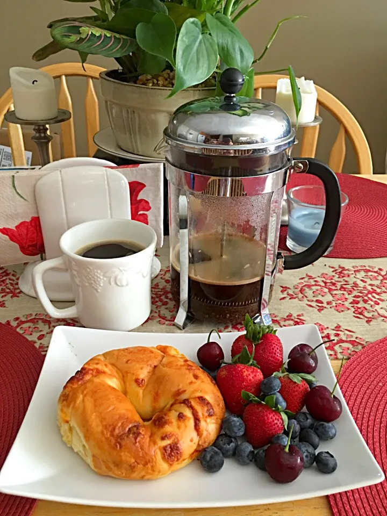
What's the distance to the metal plunger rod at <223, 193> from the camera position, in inches?
Answer: 25.3
Is the white ceramic holder at <73, 210> less than 60 in out from the lens? True or false?
Answer: True
camera to the golden brown bagel at <140, 411> distance pls
In inches, please.
Answer: 22.7
Depth to pixel <380, 220>, please. In inches, please.
Answer: 35.7
Could you estimate how far the french press coffee maker at <233, 203> is from the camera, in inches?
Answer: 27.0
What's the as-the-crow-flies distance from the white ceramic mug at <104, 277> to the chrome dome lid at <230, 123>, in inches?
Answer: 6.8
Need the closer of pixel <136, 102> and the white ceramic mug at <104, 277> to the camera.
Answer: white ceramic mug at <104, 277>
